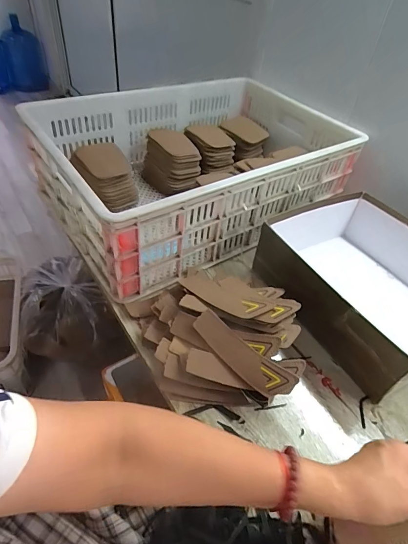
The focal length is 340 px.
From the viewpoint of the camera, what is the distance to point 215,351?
0.474 meters

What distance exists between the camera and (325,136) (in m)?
0.848

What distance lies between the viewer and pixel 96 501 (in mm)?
281

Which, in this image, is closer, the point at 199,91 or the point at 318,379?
the point at 318,379

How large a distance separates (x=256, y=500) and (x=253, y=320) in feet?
0.730

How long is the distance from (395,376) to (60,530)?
43.0 centimetres

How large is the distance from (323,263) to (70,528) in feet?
2.048

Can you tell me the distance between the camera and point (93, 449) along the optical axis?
261 millimetres

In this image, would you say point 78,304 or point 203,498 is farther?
point 78,304

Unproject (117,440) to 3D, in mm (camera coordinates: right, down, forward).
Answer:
(-69, 134, 273)

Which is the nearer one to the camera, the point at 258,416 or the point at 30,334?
the point at 258,416

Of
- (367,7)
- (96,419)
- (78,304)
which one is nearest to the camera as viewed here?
(96,419)

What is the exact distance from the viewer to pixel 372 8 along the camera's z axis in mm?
1186

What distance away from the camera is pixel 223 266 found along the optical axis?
0.694 meters

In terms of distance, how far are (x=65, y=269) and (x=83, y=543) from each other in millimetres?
763

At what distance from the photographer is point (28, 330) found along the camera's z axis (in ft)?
3.068

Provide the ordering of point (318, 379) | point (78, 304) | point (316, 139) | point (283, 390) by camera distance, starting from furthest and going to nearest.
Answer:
point (78, 304), point (316, 139), point (318, 379), point (283, 390)

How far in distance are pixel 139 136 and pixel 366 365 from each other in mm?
767

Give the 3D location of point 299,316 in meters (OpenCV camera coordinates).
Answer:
(0.160, 0.074, 0.573)

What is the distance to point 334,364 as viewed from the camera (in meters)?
0.543

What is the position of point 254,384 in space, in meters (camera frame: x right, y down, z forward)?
(0.065, 0.146, 0.445)

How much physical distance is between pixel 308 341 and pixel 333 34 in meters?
1.184

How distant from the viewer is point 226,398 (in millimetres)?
468
